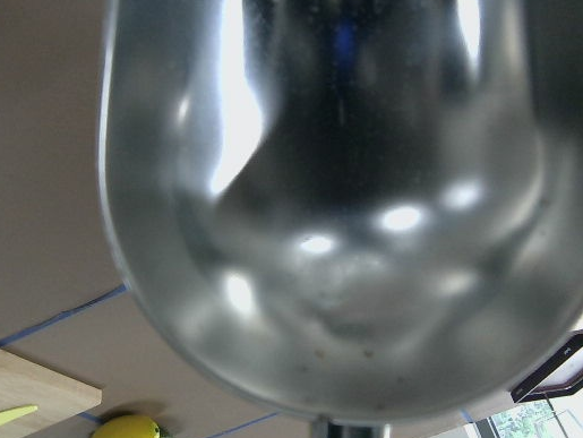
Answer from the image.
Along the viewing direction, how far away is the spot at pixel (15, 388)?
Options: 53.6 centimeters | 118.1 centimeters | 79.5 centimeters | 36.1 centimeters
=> 53.6 centimeters
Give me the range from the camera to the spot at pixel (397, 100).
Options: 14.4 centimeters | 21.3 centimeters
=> 14.4 centimeters
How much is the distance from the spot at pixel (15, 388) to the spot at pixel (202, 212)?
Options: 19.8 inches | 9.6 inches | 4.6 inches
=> 19.8 inches
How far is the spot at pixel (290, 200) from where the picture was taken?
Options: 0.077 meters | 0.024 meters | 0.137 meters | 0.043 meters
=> 0.137 meters
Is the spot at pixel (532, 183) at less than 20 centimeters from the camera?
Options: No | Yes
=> Yes
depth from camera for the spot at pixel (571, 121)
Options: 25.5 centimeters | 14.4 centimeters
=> 14.4 centimeters
